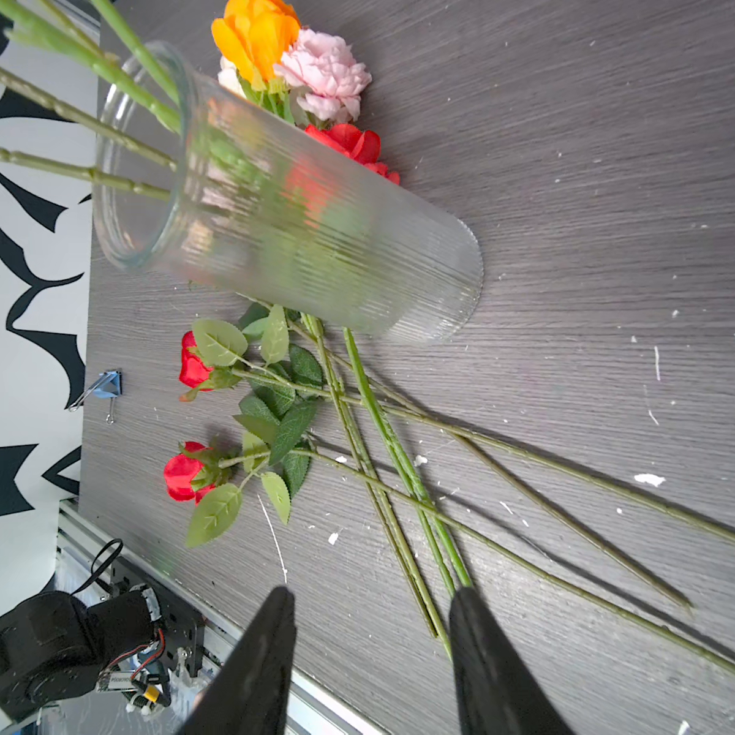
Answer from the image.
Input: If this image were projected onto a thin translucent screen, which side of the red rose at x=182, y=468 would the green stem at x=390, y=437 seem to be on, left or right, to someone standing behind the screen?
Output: left
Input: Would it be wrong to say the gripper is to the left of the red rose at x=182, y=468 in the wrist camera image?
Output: yes
